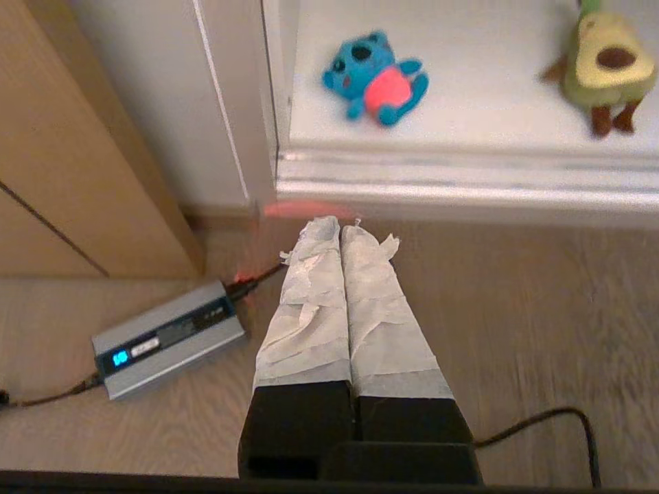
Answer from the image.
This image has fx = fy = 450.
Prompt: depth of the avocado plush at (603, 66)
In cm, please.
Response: Approximately 77.7 cm.

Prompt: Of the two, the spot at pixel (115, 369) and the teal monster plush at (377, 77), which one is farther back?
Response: The teal monster plush at (377, 77), I'd say.

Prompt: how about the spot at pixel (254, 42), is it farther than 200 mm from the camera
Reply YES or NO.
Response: YES.

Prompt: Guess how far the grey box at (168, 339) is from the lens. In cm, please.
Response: It's 66.4 cm away.

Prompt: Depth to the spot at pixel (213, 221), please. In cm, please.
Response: It's roughly 77.8 cm from the lens.

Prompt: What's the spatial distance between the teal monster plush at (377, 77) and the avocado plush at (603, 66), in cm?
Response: Close to 37.3 cm.

